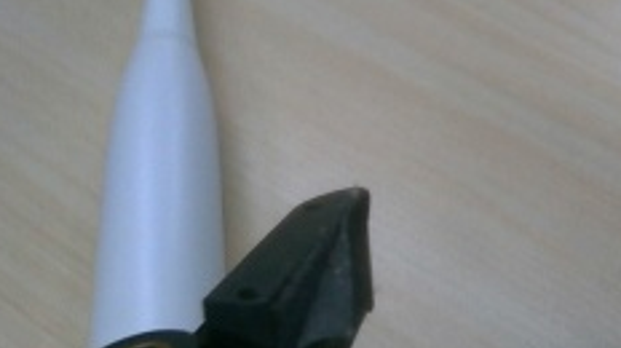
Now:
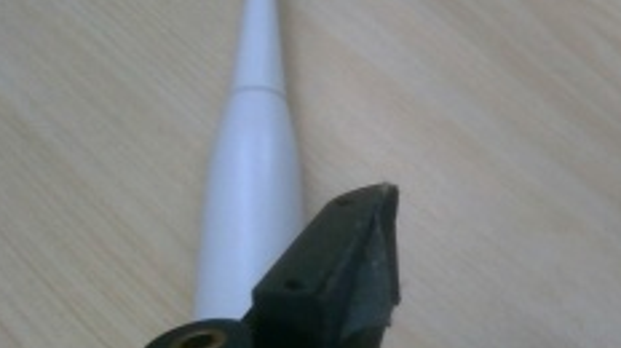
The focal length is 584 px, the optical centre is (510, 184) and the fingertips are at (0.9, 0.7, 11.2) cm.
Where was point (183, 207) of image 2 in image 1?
[93, 163]
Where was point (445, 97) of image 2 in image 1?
[366, 41]
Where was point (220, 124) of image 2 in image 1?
[125, 70]
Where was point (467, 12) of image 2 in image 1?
out of view
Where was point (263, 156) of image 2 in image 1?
[173, 101]
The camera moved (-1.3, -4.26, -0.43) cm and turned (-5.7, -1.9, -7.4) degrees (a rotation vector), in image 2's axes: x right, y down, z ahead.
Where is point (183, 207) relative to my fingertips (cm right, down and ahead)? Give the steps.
Same point in image 1: (93, 163)
Lens distortion: small
Corrected for the turn = (93, 163) rotated by (5.7, 1.9, 7.4) degrees = (126, 54)
Disparity in y = 54 - 207 = -153 px
Pixels from centre = 54 - 184 = -130 px
Depth = (focal length × move down - pixels from centre × move ahead) / disparity = (584 × (-4.26) - (-130) × (-0.43)) / (-153) = (-2487.84 - 55.9) / (-153) = -2543.74 / (-153) = 16.6 cm
Right of the camera = (x - centre x) × depth / focal length = (183 - 510) × 16.6 / 584 = -9.3 cm
Down from the camera = (y - centre y) × depth / focal length = (207 - 184) × 16.6 / 584 = 0.7 cm
From the fingertips = (right, down, depth) - fingertips = (-9.3, 0.7, 16.6) - (0.9, 0.7, 11.2) = (-10.2, 0.0, 5.4) cm
Between the fingers? no
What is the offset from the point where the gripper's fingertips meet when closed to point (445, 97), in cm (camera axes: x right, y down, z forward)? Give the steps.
Same point in image 1: (366, 41)
Lens distortion: small
Corrected for the turn = (366, 41) rotated by (5.7, 1.9, 7.4) degrees = (406, -38)
Disparity in y = -38 - 97 = -135 px
Pixels from centre = -38 - 184 = -222 px
Depth = (focal length × move down - pixels from centre × move ahead) / disparity = (584 × (-4.26) - (-222) × (-0.43)) / (-135) = (-2487.84 - 95.46) / (-135) = -2583.3 / (-135) = 19.1 cm
Right of the camera = (x - centre x) × depth / focal length = (445 - 510) × 19.1 / 584 = -2.1 cm
Down from the camera = (y - centre y) × depth / focal length = (97 - 184) × 19.1 / 584 = -2.8 cm
From the fingertips = (right, down, depth) - fingertips = (-2.1, -2.8, 19.1) - (0.9, 0.7, 11.2) = (-3.0, -3.5, 7.9) cm
Between the fingers? no
